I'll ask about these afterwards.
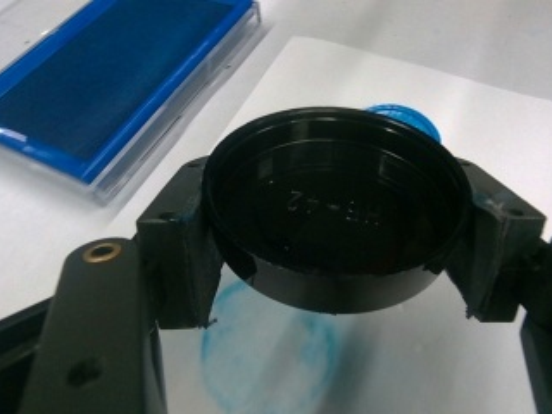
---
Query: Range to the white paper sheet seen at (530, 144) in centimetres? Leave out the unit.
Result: 15.8
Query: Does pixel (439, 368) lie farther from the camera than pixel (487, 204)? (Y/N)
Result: Y
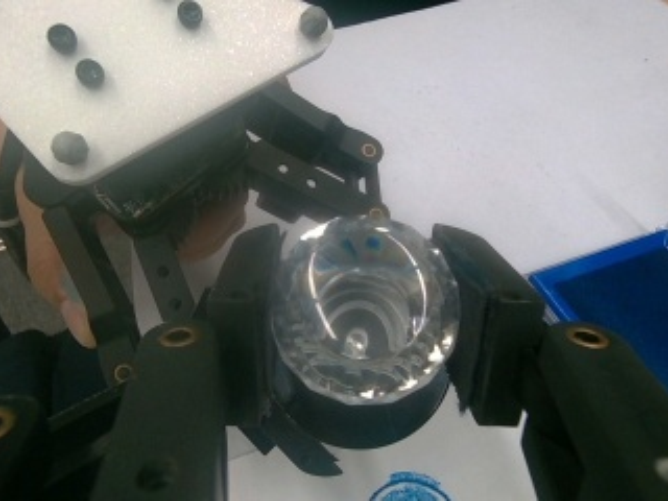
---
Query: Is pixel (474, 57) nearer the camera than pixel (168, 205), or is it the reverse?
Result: pixel (168, 205)
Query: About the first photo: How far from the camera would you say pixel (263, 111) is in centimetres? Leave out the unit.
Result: 18.4
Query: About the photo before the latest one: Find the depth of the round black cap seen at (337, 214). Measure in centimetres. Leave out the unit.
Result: 8.0
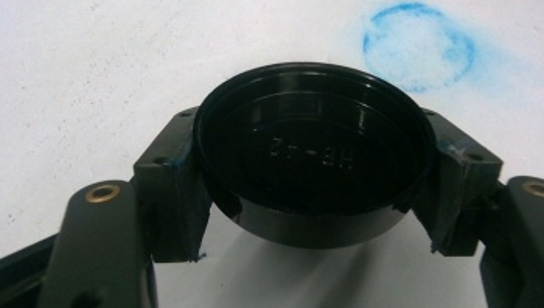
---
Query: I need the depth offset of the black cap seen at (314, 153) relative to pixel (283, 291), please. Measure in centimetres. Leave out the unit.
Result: -2.2
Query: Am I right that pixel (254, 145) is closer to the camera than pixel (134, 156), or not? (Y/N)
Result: Y
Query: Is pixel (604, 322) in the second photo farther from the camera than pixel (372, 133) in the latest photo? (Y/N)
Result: Y
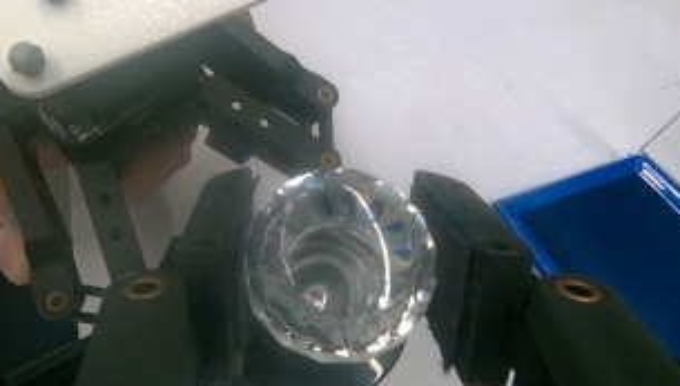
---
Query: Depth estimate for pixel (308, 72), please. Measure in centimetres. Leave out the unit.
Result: 15.8
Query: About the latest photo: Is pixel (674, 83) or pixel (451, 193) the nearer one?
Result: pixel (451, 193)
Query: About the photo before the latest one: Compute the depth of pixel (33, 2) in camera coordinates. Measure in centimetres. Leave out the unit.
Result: 19.8
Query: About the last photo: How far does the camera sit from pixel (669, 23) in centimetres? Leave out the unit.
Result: 34.3
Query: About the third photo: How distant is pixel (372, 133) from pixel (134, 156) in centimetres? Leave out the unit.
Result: 9.8
